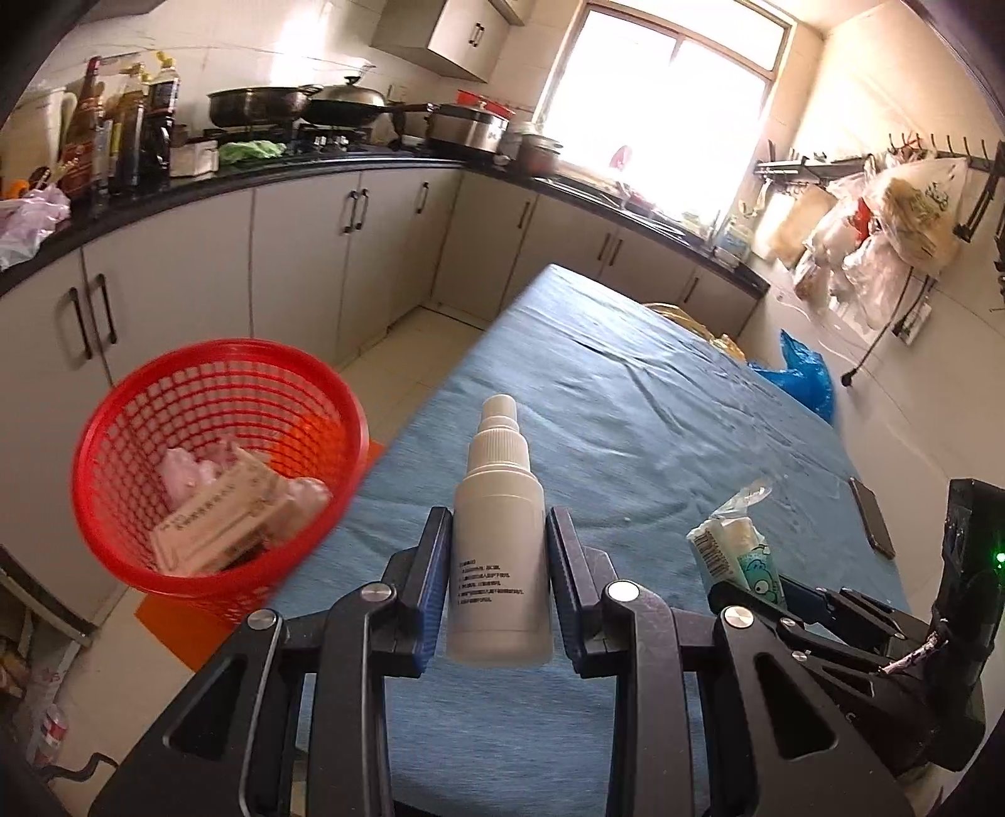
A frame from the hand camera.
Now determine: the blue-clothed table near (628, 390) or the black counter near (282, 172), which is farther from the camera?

The black counter, it's more distant.

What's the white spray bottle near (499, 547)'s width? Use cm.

My estimate is 2.6 centimeters.

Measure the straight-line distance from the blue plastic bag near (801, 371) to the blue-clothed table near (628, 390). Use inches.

Looks like 34.5 inches.

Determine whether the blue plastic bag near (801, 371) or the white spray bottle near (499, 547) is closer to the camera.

The white spray bottle, by the look of it.

